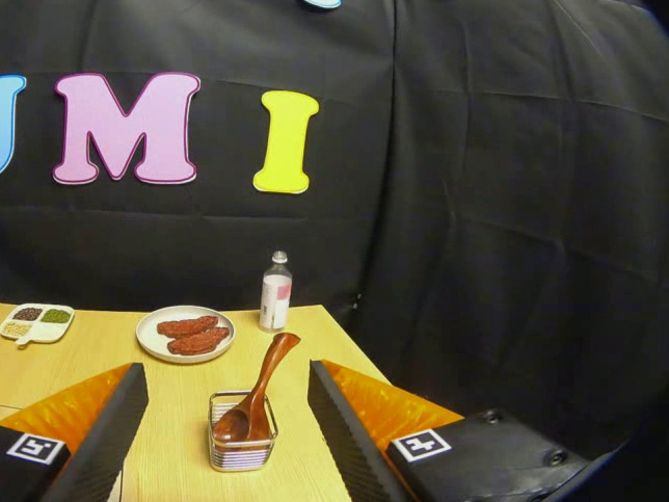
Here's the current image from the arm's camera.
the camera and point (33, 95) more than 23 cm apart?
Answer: Yes.
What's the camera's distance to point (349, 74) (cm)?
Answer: 93
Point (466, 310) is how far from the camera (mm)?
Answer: 877
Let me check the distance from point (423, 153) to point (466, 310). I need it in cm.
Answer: 54
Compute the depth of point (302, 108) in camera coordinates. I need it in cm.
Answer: 87
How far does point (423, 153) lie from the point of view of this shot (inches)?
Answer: 39
